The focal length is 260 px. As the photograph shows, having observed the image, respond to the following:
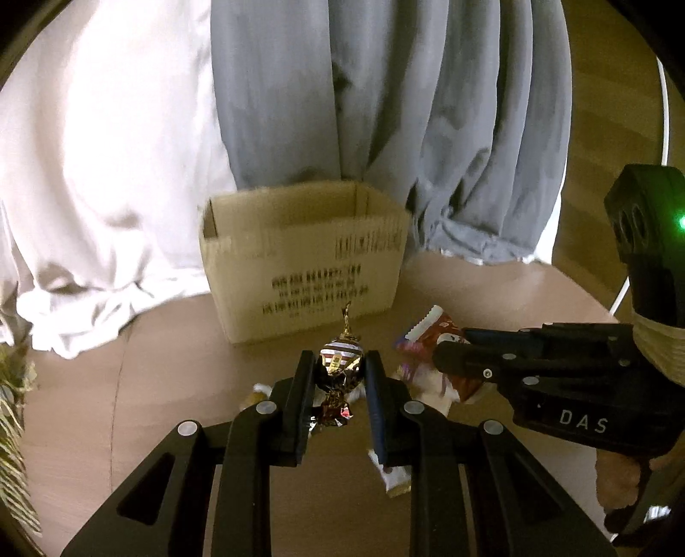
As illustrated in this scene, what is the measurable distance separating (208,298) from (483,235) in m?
0.561

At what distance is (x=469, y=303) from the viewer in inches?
15.87

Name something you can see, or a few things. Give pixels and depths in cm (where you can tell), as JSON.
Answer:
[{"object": "open cardboard box", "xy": [300, 266], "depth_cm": 27.2}, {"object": "packet", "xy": [433, 334]}, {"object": "striped foil-wrapped candy", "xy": [341, 362], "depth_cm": 11.5}]

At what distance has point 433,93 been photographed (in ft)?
0.886

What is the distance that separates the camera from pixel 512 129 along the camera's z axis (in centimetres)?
33.2

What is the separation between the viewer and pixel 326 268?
11.26 inches

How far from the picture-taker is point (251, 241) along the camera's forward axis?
0.233m

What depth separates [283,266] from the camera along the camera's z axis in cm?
26.5

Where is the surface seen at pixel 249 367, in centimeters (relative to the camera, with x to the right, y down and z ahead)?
(-10.5, 9.0, 28.8)

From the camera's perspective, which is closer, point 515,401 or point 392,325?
point 515,401

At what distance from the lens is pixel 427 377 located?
268mm

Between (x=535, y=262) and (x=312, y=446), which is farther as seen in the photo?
(x=535, y=262)

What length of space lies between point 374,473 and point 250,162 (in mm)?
411

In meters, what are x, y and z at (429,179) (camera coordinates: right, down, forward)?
(0.169, -0.209, 0.444)

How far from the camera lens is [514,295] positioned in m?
0.424

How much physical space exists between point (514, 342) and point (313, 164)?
1.080 feet

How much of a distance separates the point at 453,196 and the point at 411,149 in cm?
22.8

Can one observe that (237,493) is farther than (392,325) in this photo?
No
